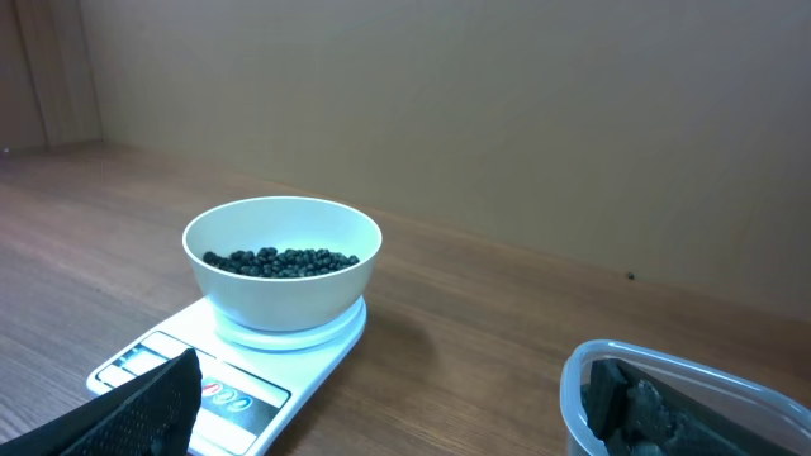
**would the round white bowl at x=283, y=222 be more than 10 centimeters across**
yes

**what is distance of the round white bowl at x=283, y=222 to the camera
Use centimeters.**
43.4

